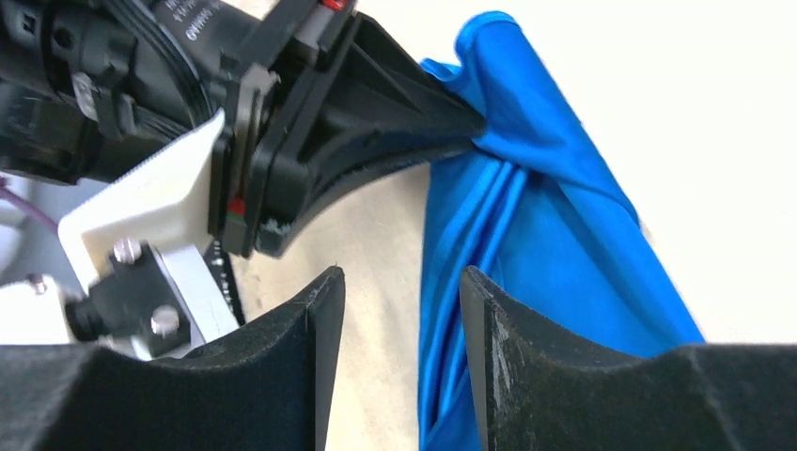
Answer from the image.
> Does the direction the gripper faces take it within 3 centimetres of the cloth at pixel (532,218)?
nope
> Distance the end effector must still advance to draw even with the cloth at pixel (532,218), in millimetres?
44
